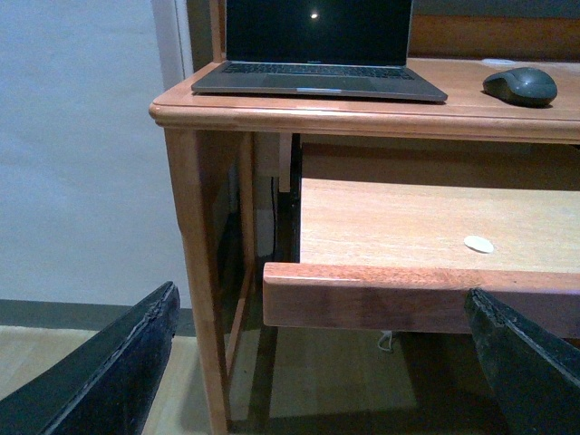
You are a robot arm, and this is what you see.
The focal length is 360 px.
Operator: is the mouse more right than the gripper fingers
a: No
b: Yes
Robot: b: Yes
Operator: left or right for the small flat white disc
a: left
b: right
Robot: b: right
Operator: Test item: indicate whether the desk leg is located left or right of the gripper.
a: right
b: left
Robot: b: left
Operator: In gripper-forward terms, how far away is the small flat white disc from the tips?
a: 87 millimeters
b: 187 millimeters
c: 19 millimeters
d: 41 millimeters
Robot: b: 187 millimeters
